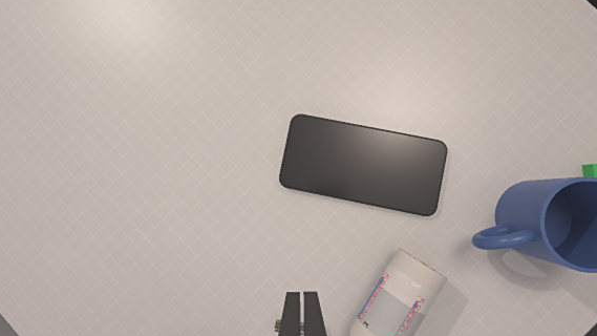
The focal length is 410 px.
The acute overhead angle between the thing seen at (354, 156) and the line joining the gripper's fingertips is 12 degrees.
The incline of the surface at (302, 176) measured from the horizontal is 0 degrees.
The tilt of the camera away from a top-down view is 6 degrees.
